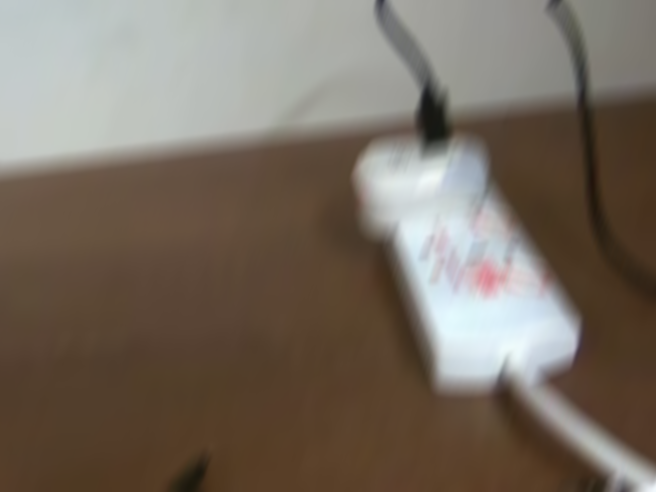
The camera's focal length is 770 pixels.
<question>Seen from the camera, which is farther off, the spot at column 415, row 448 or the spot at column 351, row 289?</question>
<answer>The spot at column 351, row 289 is further away.</answer>
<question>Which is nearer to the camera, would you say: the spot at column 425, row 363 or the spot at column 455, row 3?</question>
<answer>I'd say the spot at column 425, row 363.</answer>
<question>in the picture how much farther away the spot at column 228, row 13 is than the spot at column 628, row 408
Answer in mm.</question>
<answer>Approximately 217 millimeters.</answer>
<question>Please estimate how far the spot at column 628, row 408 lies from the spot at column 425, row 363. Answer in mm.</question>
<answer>That's roughly 87 millimeters.</answer>
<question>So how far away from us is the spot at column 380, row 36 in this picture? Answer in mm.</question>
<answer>I'd say 595 millimeters.</answer>
